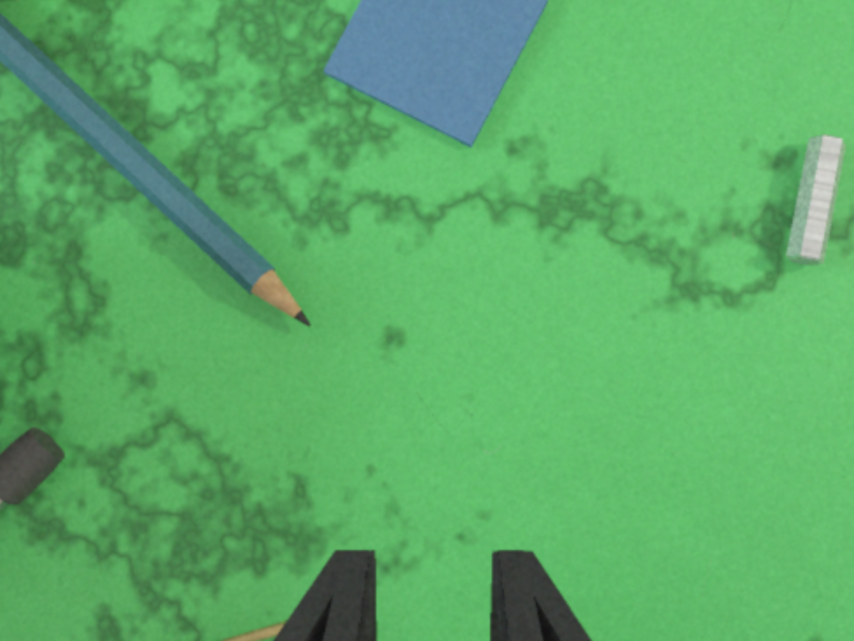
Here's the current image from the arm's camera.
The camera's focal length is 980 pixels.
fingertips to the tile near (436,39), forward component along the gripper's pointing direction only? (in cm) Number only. 17.1
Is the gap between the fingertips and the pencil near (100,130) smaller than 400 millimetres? Yes
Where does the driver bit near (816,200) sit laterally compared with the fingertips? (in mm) 99 to the right
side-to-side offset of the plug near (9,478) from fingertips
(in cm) 11.1 to the left
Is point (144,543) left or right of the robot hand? left
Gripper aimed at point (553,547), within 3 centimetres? No
